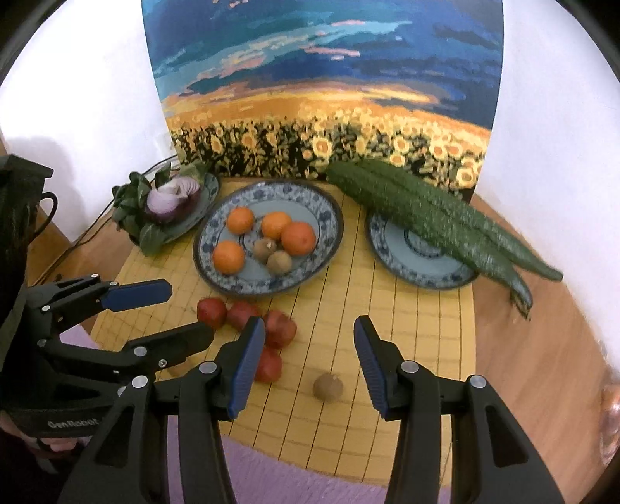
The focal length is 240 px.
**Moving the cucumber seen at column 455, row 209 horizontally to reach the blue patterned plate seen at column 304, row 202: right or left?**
left

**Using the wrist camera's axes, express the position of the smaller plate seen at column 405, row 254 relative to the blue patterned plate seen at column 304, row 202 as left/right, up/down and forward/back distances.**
10.9 centimeters right, 6.8 centimeters down, 5.7 centimeters back

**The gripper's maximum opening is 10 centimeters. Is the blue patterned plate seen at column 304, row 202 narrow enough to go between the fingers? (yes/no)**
no

